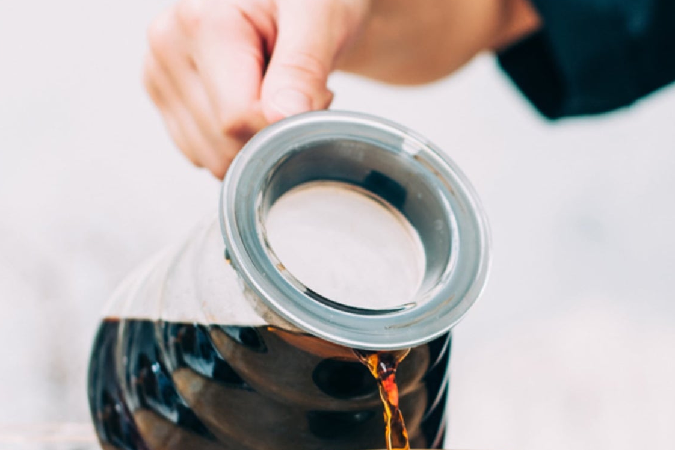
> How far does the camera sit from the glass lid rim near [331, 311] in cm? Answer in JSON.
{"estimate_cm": 46.2}
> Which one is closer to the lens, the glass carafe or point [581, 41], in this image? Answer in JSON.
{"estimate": "glass carafe"}
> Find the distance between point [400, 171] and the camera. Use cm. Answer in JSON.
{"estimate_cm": 50.6}
